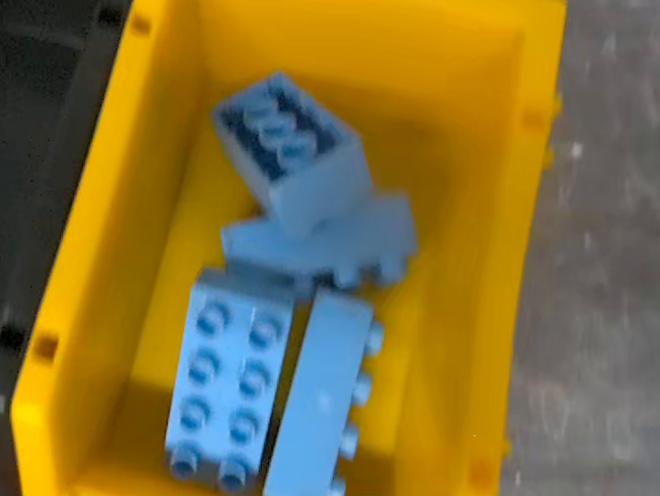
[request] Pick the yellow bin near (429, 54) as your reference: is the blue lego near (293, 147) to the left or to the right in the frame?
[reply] Left.
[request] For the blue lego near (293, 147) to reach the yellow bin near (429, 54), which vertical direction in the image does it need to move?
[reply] Up.
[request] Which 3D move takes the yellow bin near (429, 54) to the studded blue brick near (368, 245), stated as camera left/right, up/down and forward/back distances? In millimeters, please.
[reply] 17 mm to the left / 56 mm down / 9 mm forward.
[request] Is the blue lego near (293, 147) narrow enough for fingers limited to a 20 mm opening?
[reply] No.
